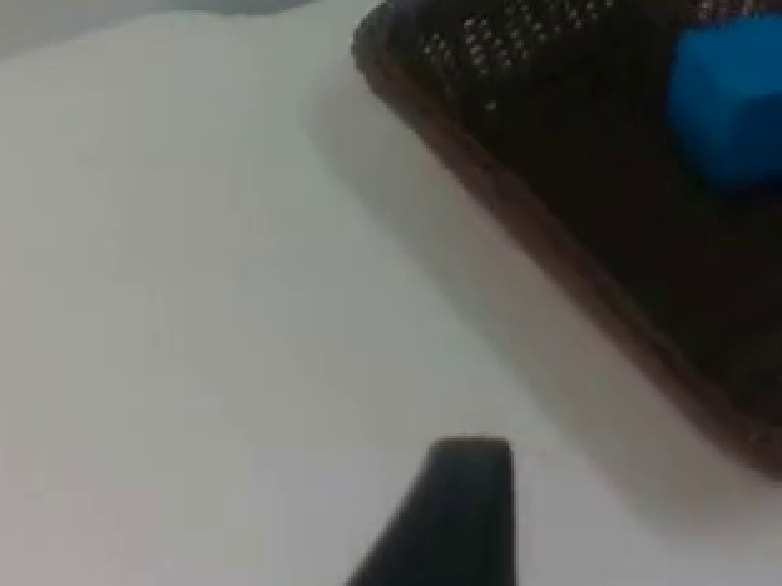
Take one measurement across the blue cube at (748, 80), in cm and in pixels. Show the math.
Physical size ≈ 7.0 cm
Opposite edges: (736, 20), (769, 182)
Apparent size = √((769 - 736)² + (182 - 20)²) = 165 px
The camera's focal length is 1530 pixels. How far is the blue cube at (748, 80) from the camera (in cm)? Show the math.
Distance from the camera = focal length · physical size / apparent size = 1530 · 7.0 / 165 = 64.9 cm
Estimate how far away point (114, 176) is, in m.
0.682
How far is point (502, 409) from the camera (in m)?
0.588
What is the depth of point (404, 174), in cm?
68.2
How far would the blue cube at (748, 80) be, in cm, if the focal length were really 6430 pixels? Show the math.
Distance from the camera = focal length · physical size / apparent size = 6430 · 7.0 / 165 = 272.8 cm
